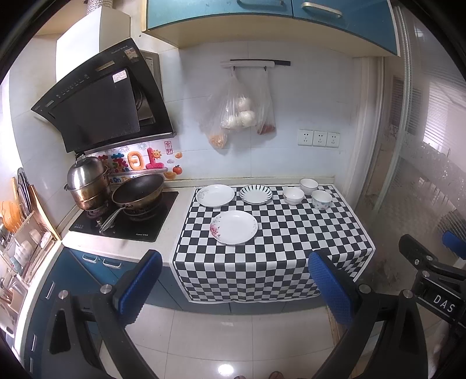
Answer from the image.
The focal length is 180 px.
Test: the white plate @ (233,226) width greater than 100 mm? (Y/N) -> Y.
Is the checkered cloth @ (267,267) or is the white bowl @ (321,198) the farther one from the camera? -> The white bowl.
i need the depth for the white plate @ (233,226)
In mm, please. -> About 789 mm.
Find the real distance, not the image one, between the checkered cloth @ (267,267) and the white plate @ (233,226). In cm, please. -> About 24.4 cm.
